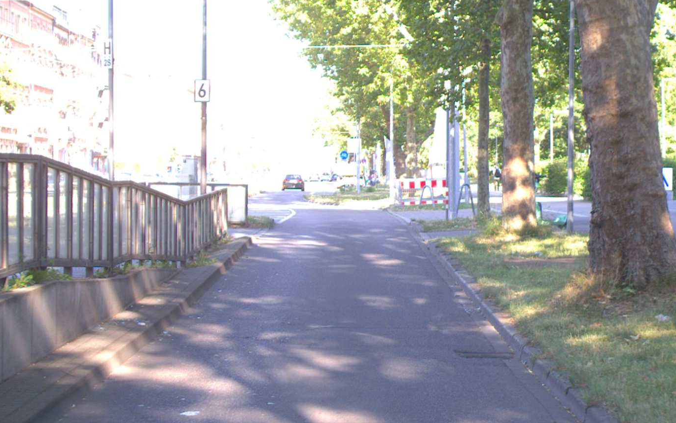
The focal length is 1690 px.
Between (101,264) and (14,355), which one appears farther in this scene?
(101,264)

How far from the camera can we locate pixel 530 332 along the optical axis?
52.2 ft

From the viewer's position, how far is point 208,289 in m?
20.0

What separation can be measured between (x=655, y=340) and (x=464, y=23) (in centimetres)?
2428

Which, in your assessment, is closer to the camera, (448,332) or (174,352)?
(174,352)

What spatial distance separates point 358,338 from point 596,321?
2245mm

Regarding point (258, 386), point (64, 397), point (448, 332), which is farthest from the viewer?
point (448, 332)

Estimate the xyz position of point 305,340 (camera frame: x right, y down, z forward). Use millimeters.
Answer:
(-299, 1192, 15699)

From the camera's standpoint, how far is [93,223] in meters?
15.0

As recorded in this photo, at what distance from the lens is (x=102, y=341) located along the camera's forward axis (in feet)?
45.4

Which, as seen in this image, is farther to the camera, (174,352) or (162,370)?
(174,352)

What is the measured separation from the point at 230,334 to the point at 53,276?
12.6ft

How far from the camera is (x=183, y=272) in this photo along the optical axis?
2093 cm

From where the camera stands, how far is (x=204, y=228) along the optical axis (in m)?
25.3

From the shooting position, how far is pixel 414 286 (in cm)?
2248

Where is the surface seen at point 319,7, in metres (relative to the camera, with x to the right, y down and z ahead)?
(-0.74, -8.05, 67.19)

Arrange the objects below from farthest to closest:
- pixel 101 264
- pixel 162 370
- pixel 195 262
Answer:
pixel 195 262
pixel 101 264
pixel 162 370

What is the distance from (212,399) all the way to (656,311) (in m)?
5.93

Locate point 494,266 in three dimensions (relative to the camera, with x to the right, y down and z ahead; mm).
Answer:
(2248, 780, 24296)

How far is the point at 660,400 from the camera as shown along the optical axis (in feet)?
34.6

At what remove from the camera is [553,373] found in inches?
517

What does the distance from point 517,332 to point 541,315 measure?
462 millimetres

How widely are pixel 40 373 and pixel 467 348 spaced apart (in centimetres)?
498
